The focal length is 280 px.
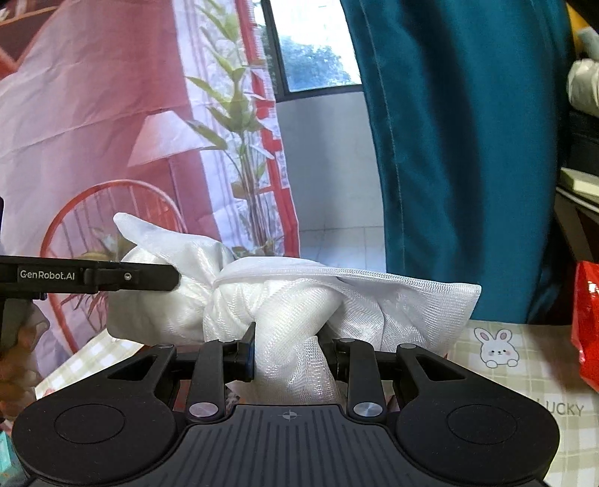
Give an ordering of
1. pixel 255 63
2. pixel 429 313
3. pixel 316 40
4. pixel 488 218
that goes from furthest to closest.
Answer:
1. pixel 316 40
2. pixel 255 63
3. pixel 488 218
4. pixel 429 313

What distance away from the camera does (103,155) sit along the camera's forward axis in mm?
485

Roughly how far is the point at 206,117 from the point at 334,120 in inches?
50.34

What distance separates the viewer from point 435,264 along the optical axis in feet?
1.358

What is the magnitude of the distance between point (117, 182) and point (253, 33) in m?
0.727

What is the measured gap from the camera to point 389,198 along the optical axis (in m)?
0.397

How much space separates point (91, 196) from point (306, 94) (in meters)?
1.698

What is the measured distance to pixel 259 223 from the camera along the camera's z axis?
96.2 cm

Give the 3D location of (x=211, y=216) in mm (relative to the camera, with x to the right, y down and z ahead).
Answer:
(-218, -133, 784)

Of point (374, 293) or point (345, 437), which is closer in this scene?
point (345, 437)

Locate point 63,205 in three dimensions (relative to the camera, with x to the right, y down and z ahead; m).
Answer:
(-0.459, -0.117, 0.432)

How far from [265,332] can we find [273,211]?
92.8cm

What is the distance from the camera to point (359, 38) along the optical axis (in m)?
0.289

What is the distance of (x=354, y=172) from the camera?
1851mm

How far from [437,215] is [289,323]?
1.178 ft

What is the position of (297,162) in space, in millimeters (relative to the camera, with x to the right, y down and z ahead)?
(81, -721, 1936)

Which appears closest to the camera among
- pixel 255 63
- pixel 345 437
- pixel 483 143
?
pixel 345 437

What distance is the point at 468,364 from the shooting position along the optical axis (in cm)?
31.7

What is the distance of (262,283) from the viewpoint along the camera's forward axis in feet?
0.436

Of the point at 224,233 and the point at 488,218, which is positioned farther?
the point at 224,233

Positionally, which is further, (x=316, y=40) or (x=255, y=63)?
(x=316, y=40)

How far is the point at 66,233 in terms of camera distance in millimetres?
449

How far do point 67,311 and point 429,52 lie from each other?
0.798 meters
